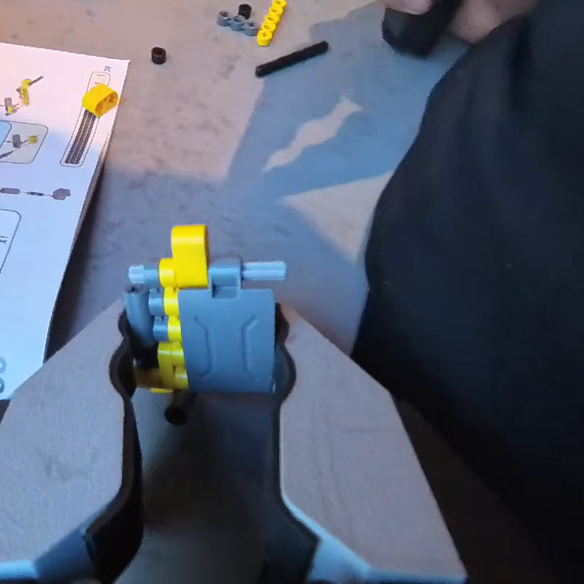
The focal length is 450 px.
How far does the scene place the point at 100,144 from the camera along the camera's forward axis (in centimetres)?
19.5

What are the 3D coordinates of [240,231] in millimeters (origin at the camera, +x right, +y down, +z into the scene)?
(-24, -24, 192)

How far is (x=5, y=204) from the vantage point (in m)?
0.158

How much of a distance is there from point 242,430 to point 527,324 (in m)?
0.087

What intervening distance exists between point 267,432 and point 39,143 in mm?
155

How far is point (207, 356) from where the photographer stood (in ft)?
0.378

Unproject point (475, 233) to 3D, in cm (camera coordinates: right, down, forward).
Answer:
(5.2, -1.6, 15.3)

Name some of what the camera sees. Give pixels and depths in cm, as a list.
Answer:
- table [192,136]: 21.5 cm
- yellow beam [270,13]: 26.9 cm
- black bush [159,55]: 23.7 cm
- black axle [291,59]: 25.4 cm

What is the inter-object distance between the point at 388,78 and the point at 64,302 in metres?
0.207

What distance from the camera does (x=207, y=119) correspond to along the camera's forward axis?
0.223m

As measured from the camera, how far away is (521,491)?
136 millimetres

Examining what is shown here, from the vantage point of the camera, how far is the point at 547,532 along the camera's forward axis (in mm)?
131

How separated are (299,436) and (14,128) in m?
0.190

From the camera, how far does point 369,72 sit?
26.8 centimetres

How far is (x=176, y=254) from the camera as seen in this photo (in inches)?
4.18
